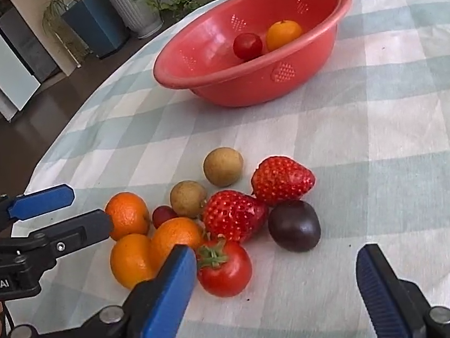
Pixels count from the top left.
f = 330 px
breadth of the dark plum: 0.027 m
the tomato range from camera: 0.163 m
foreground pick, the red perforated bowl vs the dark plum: The dark plum
